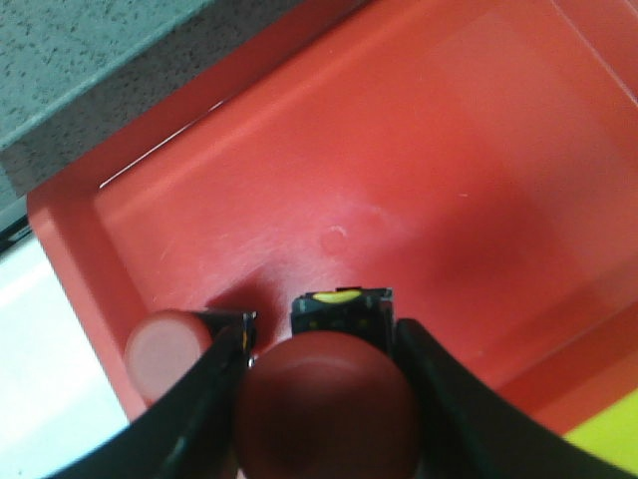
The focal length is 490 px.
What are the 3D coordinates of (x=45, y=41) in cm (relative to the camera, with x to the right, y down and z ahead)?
(-11.3, -7.8, 20.7)

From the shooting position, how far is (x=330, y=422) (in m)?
0.084

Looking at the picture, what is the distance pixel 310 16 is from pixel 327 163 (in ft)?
0.251

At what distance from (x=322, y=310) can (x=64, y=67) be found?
16.9 cm

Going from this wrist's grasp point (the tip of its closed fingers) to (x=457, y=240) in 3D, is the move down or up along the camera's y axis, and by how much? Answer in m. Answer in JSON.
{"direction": "up", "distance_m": 0.025}

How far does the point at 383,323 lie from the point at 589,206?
19.8 centimetres

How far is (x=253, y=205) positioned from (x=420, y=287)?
103 millimetres

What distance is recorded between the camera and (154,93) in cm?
23.1

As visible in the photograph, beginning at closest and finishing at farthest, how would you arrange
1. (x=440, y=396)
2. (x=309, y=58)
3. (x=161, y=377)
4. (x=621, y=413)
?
(x=440, y=396) → (x=161, y=377) → (x=621, y=413) → (x=309, y=58)

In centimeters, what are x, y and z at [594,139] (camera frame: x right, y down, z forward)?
(14.4, -4.6, 25.5)

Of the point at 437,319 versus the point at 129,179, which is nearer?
the point at 437,319

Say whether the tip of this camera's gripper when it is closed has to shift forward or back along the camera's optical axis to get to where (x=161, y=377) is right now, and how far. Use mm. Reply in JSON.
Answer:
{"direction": "forward", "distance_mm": 83}

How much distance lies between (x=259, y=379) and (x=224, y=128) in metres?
0.221

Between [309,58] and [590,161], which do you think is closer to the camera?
[590,161]

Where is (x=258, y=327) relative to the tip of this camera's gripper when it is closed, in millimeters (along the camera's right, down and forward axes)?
(-35, 23, 155)

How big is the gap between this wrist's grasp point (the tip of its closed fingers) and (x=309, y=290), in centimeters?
15.3

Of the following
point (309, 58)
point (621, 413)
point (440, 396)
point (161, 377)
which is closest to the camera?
point (440, 396)

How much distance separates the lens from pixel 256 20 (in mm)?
226

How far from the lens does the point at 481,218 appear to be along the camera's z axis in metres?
0.260

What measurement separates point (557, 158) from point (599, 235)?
44 mm

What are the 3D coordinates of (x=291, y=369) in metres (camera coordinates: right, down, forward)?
(-0.004, 0.025, 0.088)

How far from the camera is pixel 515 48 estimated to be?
0.268 meters

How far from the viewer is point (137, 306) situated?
279mm

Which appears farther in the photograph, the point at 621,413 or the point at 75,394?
the point at 75,394

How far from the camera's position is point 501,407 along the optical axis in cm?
7.7

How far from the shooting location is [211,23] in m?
0.210

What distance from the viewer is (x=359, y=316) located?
0.333 feet
